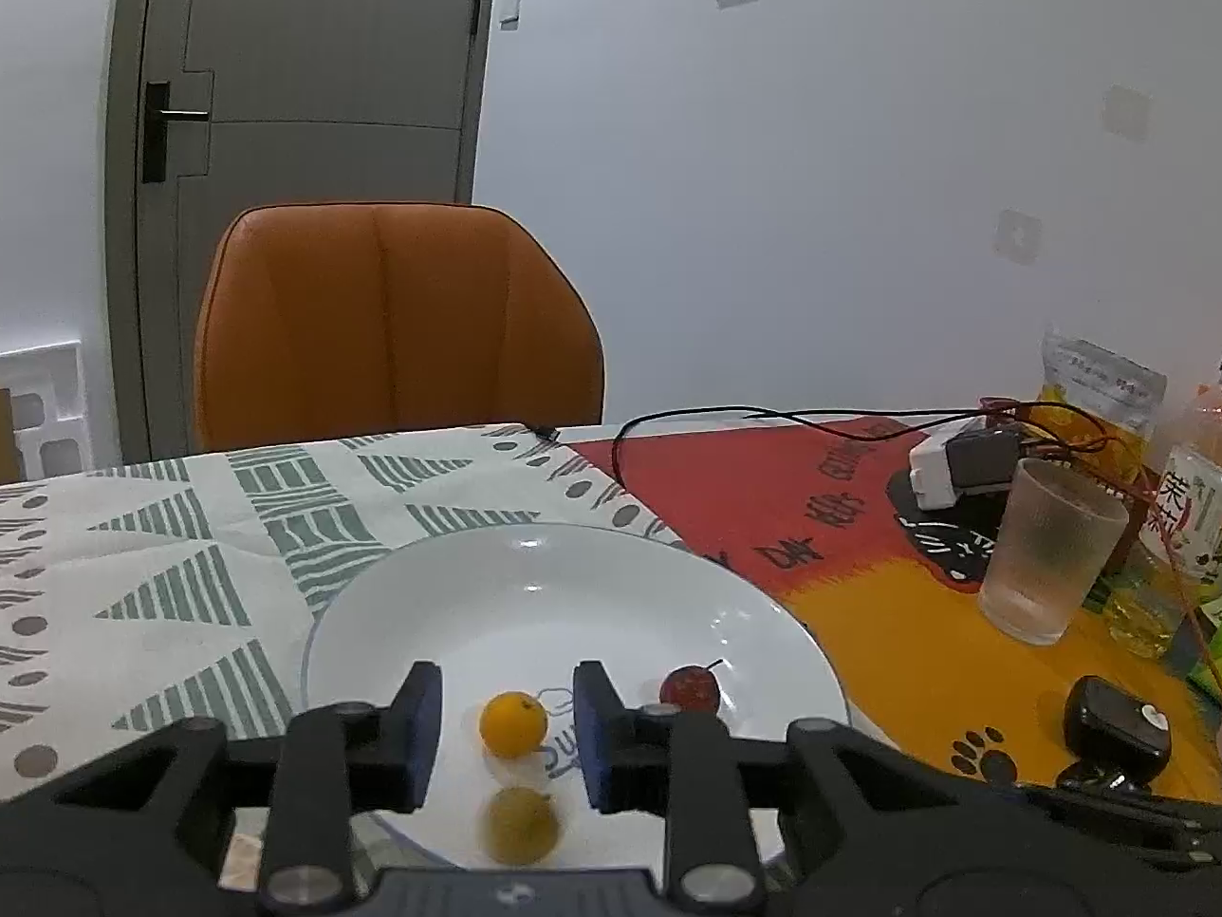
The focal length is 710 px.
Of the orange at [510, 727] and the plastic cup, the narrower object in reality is the orange.
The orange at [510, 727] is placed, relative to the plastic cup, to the left in this shot.
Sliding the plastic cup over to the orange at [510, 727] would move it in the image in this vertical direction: down.
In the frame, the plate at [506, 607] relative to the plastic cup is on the left.
